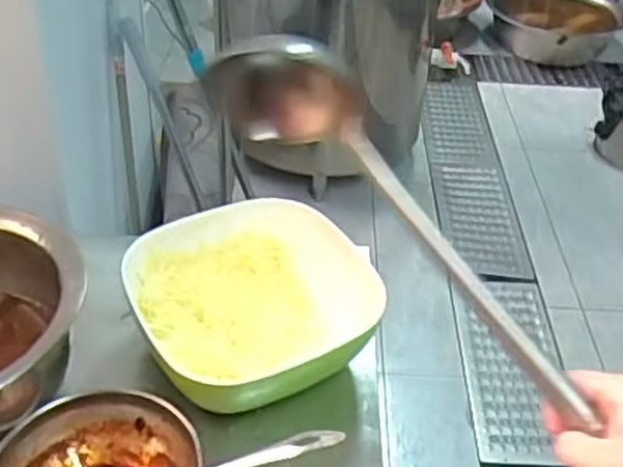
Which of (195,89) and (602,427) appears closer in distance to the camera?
(602,427)

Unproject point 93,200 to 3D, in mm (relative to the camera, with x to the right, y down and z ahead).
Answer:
(-428, -67, 1560)

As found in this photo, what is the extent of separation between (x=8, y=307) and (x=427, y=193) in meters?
2.031

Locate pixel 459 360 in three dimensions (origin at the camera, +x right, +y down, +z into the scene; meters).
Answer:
(0.369, 0.313, 1.951)

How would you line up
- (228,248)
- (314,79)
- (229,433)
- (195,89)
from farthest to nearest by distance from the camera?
(195,89)
(228,248)
(229,433)
(314,79)

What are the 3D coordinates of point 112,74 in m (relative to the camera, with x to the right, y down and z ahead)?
(-0.387, -0.311, 1.520)

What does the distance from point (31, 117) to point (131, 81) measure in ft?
0.759

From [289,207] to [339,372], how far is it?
0.717 ft

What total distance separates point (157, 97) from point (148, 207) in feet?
0.875

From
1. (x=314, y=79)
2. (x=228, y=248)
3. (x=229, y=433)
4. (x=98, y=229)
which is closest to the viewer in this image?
(x=314, y=79)

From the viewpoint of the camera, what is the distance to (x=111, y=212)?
62.47 inches

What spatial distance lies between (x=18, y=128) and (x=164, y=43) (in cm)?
149.2

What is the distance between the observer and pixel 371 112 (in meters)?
2.746

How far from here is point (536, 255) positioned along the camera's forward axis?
2407mm

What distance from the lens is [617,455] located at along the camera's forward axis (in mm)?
504

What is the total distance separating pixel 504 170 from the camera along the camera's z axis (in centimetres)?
284.8

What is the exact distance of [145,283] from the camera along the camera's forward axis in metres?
0.872

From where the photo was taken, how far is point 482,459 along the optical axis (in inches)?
71.72

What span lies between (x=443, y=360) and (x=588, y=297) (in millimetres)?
591

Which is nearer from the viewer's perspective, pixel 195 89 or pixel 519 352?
pixel 519 352

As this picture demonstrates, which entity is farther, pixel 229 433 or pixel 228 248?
pixel 228 248

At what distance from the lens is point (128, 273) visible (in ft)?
2.806

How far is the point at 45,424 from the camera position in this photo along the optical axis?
28.19 inches
